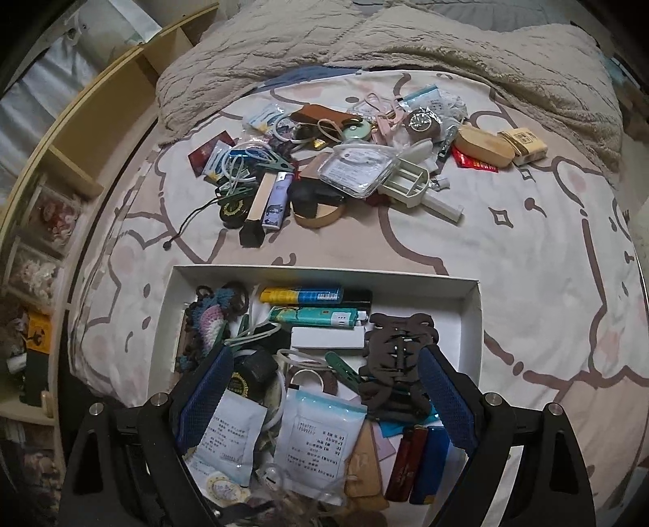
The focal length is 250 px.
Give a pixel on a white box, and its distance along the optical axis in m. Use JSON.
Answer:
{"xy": [473, 324], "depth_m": 0.175}

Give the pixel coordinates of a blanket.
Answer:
(284,45)

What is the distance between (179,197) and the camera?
364 millimetres

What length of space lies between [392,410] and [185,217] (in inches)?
14.96

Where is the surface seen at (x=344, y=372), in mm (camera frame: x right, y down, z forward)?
(14, 76, 191)

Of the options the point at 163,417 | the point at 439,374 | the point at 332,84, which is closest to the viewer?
the point at 163,417

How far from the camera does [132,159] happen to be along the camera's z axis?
0.523 meters

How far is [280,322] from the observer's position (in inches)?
8.64

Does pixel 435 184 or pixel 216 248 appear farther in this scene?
pixel 216 248

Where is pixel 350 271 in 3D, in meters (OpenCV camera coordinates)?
(0.019, -0.005, 0.194)

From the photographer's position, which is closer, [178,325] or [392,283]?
[392,283]

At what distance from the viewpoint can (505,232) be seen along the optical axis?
0.220m

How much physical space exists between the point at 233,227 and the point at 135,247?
21.0 cm

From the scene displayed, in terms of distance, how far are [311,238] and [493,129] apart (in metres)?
0.330

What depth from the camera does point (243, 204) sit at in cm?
30.9

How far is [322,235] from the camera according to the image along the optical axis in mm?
276

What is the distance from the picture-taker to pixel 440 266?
22.9 cm

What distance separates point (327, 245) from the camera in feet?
0.885

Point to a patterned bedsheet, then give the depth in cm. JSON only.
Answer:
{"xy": [527, 284], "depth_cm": 19.6}

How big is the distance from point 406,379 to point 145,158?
642 mm
